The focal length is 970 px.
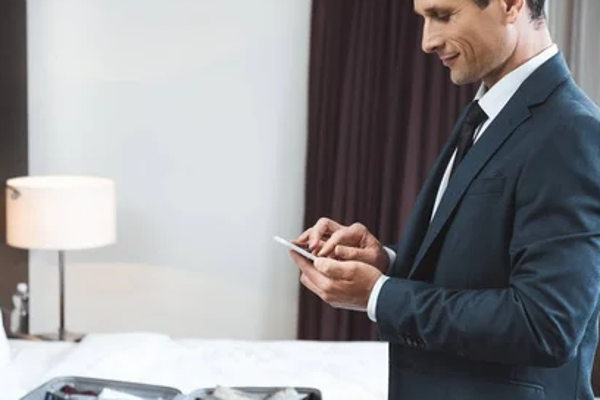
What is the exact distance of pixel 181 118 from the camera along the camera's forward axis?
436 cm

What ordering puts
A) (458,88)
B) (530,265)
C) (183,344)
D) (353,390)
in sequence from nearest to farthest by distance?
(530,265) → (353,390) → (183,344) → (458,88)

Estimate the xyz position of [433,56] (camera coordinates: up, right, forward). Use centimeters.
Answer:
(59, 55, 401)

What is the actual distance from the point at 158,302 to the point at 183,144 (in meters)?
0.73

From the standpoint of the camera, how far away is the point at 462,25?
4.48 ft

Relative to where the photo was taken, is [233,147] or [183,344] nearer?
[183,344]

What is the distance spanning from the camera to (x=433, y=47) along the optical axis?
4.62ft

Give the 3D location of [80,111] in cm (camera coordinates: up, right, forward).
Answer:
(39, -98, 437)

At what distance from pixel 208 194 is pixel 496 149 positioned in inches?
123

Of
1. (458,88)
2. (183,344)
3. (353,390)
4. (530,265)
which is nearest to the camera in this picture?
(530,265)

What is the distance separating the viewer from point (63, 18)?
14.2 ft

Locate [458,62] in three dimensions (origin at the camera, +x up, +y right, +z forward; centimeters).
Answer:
(20, 23, 140)

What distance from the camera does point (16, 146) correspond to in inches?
164

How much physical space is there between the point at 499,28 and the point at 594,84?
270 cm

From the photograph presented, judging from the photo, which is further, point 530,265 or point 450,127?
point 450,127

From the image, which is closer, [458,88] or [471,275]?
[471,275]

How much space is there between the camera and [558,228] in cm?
122

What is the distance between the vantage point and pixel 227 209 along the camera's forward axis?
439 centimetres

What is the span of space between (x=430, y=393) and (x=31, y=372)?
1887 millimetres

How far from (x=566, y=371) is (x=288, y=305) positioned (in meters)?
3.13

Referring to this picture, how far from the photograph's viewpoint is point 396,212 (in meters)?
4.15

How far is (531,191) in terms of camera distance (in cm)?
125

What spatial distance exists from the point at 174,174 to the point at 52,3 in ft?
2.99
